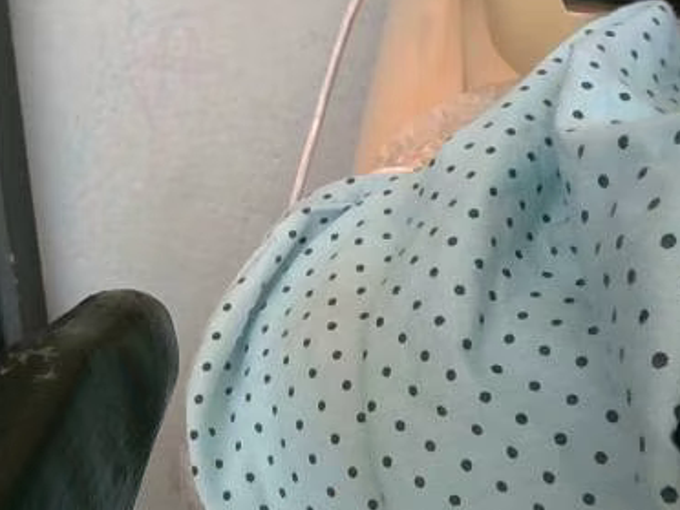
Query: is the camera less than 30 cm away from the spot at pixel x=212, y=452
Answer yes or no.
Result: Yes.
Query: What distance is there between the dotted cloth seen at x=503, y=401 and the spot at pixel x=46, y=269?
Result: 72.5 cm.
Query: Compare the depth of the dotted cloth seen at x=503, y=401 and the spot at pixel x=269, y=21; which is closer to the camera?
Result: The dotted cloth seen at x=503, y=401.
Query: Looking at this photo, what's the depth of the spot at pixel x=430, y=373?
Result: 10.5 cm.
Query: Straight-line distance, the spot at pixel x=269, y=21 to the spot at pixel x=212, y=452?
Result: 54.6 cm.
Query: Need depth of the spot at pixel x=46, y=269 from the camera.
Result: 75.2 cm.
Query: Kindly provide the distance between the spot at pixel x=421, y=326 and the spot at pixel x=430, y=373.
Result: 0.7 cm.
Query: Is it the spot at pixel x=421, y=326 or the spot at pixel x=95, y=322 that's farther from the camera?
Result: The spot at pixel x=421, y=326.
